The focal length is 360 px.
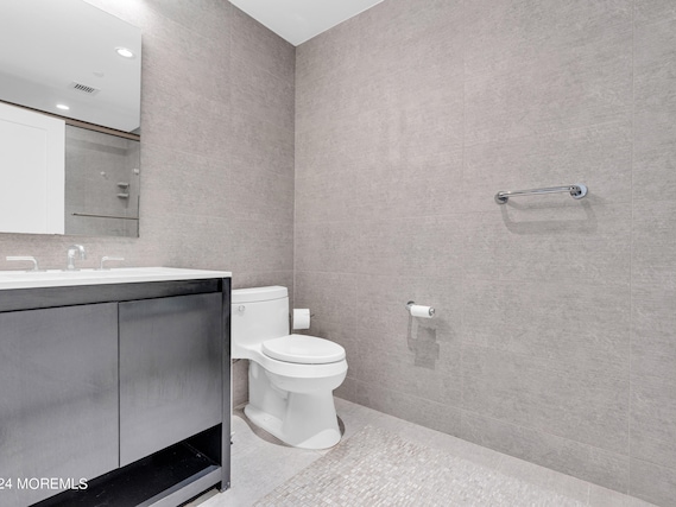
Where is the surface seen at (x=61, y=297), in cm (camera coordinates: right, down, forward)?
(-82, 13, 111)

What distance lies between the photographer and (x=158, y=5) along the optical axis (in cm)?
183

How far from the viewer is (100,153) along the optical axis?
1.66 meters

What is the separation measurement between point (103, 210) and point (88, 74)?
0.60 m

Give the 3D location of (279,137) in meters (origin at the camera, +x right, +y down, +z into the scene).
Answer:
(-0.39, -0.78, 2.45)

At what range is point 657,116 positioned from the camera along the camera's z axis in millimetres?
1331

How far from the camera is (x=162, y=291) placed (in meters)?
1.32

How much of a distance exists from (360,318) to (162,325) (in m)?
1.20

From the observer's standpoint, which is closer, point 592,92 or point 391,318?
point 592,92

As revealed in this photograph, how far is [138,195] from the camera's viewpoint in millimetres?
1772

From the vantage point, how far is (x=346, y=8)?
2.16m

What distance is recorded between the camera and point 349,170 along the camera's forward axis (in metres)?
2.26

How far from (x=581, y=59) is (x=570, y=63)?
0.13ft

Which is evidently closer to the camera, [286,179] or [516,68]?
[516,68]

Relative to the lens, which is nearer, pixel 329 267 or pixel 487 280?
pixel 487 280

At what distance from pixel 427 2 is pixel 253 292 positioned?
71.6 inches

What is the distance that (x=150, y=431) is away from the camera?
1.30 m

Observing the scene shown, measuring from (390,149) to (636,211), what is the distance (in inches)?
46.9

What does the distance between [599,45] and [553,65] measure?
169 mm

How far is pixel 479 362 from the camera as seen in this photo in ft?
5.81

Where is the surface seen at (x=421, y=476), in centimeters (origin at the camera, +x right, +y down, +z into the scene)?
(35, 94, 153)

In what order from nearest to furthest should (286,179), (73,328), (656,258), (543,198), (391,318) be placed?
(73,328) < (656,258) < (543,198) < (391,318) < (286,179)

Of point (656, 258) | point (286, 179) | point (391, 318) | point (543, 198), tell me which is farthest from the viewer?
point (286, 179)
